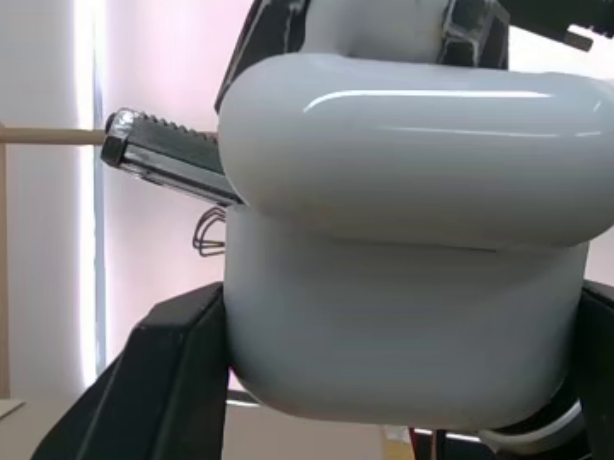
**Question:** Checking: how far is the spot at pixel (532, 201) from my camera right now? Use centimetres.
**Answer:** roughly 7.6 cm

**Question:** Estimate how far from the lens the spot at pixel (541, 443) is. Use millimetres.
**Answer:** roughly 272 mm

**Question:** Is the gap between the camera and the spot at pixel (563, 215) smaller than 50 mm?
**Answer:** nope

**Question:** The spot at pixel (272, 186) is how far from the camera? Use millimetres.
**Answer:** roughly 79 mm

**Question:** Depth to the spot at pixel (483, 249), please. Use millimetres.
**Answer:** roughly 84 mm

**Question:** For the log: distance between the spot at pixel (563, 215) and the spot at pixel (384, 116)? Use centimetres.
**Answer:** roughly 2.4 cm

